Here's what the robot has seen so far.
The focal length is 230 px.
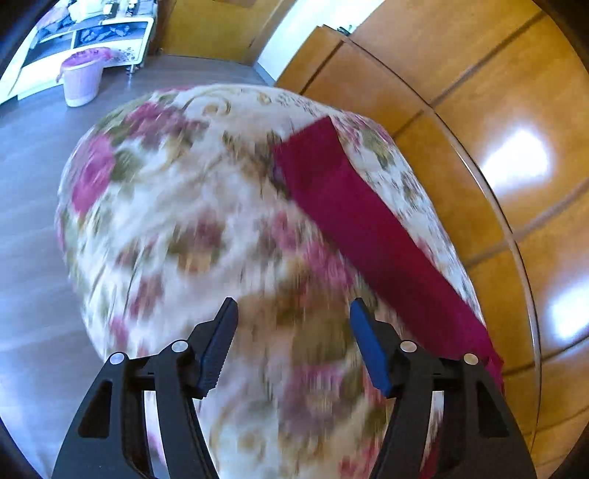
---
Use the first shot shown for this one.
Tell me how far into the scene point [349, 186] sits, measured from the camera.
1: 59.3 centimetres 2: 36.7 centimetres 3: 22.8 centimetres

3

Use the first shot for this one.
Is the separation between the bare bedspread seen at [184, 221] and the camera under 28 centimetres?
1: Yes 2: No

1

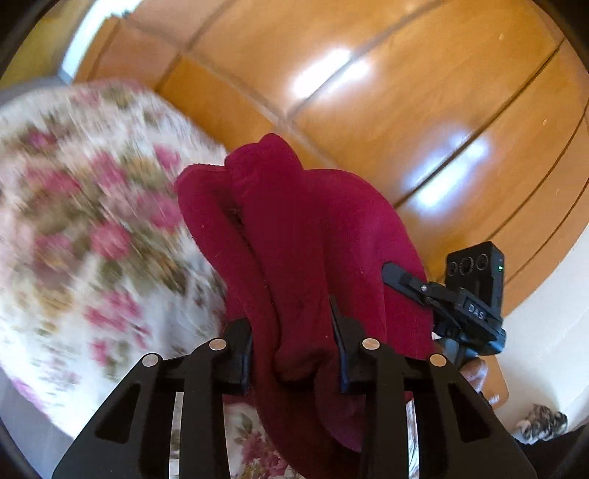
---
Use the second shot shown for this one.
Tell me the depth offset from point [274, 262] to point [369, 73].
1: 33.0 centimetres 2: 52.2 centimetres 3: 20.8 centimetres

1

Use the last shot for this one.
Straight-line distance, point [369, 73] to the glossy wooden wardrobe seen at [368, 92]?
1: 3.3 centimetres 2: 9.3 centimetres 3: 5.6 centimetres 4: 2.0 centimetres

3

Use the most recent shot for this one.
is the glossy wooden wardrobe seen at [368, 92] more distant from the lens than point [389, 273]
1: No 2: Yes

2

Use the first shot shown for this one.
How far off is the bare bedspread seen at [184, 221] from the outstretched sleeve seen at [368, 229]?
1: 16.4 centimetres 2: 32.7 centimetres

1

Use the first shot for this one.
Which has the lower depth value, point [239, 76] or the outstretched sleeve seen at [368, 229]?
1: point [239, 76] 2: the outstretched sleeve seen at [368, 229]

2

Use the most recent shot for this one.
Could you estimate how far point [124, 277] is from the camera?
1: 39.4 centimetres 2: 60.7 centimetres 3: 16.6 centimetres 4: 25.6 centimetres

3

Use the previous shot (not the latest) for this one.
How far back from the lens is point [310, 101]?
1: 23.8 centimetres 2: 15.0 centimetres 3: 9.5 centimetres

1

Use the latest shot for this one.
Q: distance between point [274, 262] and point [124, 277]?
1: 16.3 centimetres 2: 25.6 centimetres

1

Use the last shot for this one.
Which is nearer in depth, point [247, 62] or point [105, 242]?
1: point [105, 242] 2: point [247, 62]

1

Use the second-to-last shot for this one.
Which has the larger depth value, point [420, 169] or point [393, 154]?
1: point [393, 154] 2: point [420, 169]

2

